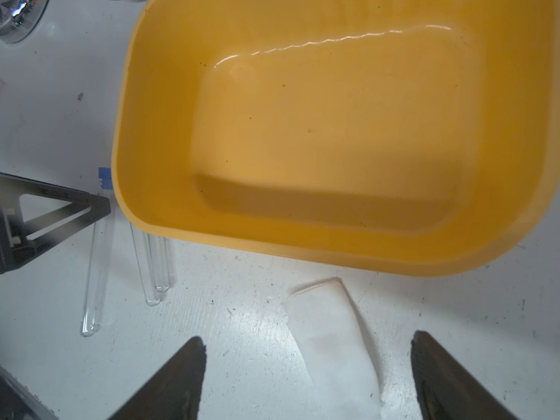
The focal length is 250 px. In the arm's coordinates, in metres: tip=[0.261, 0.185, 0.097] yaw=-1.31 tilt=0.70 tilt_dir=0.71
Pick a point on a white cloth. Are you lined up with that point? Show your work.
White cloth: at (330, 336)
Going straight down, the gripper lands at: (334, 302)
Error right in the picture ~ -0.003 m
Error up in the picture ~ -0.021 m
Picture right, in the arm's axes = (cos(yaw), sin(yaw)) = (cos(-1.31), sin(-1.31)) = (0.258, -0.966)
Picture up, in the arm's axes = (-sin(yaw), cos(yaw)) = (0.966, 0.258)
Move = error right * picture right + error up * picture up = -0.003 * (0.258, -0.966) + (-0.021) * (0.966, 0.258) = (-0.021, -0.003) m
New position = tip + move = (0.261, 0.185) + (-0.021, -0.003) = (0.240, 0.182) m
Length of the move = sqrt((-0.021)**2 + (-0.003)**2) = 0.021 m
Lined up (within 0.02 m)? 0.021 >= 0.02, so no
